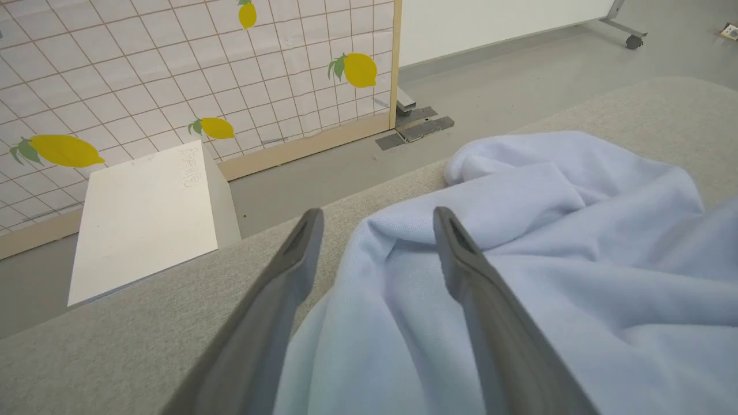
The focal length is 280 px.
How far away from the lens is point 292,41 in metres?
0.53

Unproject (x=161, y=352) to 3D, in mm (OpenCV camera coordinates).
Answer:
(-112, 85, 149)

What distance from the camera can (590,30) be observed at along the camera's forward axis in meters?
1.22

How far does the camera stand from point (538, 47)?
1.12 m

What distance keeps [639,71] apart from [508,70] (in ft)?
1.65

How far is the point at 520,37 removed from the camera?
107.5 cm

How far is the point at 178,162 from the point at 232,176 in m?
0.15

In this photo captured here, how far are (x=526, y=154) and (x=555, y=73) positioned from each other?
103.3cm

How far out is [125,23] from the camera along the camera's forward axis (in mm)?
404

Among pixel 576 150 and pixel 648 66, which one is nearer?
pixel 576 150

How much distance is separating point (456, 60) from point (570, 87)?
40.3cm

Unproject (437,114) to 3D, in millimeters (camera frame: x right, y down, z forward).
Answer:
(218, -253, 865)

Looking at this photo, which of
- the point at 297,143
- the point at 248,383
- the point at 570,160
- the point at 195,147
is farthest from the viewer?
the point at 297,143

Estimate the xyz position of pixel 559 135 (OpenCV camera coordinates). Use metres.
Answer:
(0.167, -0.054, 0.241)

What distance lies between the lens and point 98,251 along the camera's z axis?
1.418ft

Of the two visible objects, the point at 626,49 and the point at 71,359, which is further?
the point at 626,49

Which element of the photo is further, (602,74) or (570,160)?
(602,74)

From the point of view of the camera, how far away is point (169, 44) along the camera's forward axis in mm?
448

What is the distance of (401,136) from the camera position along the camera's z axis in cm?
80.6

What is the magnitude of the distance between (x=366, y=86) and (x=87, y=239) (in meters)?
0.61

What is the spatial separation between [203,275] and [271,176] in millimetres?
566

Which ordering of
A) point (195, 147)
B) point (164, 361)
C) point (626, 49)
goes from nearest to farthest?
point (164, 361) → point (195, 147) → point (626, 49)

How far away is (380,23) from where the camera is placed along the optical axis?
1.898ft
